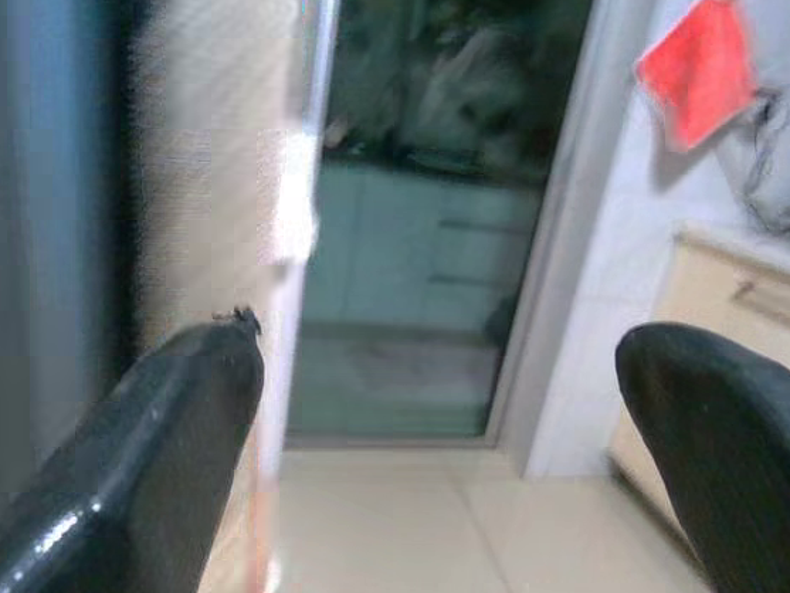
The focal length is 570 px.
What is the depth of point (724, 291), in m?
1.081
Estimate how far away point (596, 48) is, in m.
1.070
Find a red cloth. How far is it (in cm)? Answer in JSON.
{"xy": [697, 74], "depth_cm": 99.2}
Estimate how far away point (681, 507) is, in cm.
8.3
